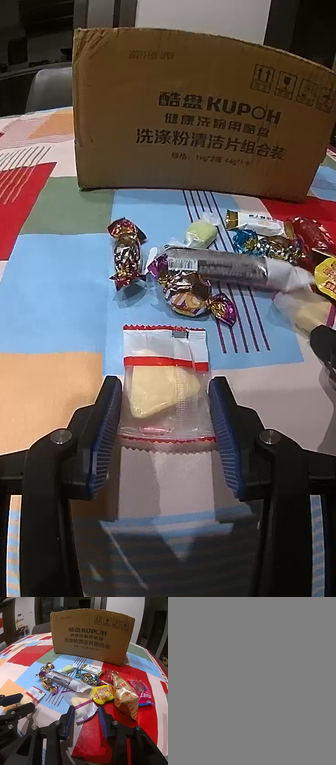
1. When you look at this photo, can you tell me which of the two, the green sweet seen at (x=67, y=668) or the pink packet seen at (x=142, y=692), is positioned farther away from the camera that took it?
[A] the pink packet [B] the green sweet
[B]
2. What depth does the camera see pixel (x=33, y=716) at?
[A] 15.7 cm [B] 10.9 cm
[B]
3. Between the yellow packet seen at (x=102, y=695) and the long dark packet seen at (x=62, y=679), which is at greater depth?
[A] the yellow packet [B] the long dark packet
[B]
